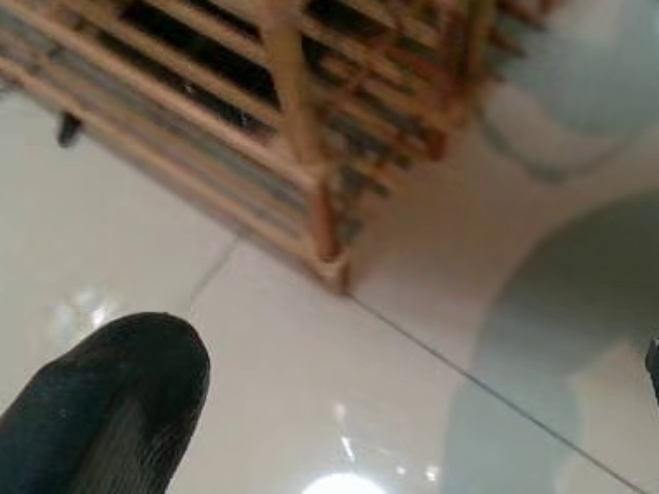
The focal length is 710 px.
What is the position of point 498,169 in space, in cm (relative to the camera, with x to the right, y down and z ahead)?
(20.1, -9.1, 83.5)

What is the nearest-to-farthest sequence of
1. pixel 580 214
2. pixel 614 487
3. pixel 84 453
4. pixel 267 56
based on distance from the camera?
pixel 84 453
pixel 267 56
pixel 614 487
pixel 580 214

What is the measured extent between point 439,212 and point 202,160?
28.2 cm

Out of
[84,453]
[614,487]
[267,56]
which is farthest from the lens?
[614,487]

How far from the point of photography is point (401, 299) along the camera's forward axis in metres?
0.77

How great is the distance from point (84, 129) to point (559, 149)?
0.58m

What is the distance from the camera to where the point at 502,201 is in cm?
81.9

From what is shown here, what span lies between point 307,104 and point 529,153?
0.46 m

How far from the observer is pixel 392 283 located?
2.558 feet

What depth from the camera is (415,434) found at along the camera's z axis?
0.71m

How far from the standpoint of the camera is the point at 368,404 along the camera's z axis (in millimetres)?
723

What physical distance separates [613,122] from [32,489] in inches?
34.84

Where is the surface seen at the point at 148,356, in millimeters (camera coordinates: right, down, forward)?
(-21, 13, 84)

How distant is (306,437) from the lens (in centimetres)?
71.4

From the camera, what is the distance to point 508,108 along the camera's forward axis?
0.86 metres

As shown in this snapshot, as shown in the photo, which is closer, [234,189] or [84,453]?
[84,453]

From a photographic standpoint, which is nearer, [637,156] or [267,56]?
[267,56]

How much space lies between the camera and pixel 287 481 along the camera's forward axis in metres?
0.70

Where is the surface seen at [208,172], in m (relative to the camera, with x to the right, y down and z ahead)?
(-0.138, -0.085, 0.833)

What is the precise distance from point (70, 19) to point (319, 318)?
394 mm

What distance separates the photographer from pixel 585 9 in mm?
895
